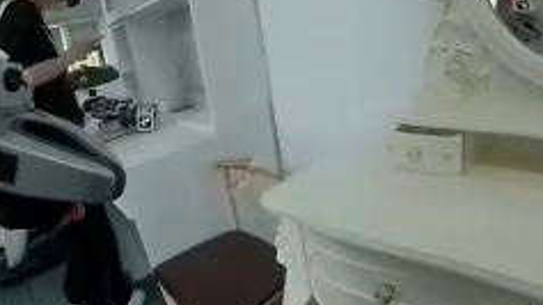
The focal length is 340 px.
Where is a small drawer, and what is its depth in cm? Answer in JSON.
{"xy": [427, 150], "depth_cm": 66.4}
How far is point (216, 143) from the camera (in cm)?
118.8
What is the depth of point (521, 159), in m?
0.668
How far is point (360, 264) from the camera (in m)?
0.540
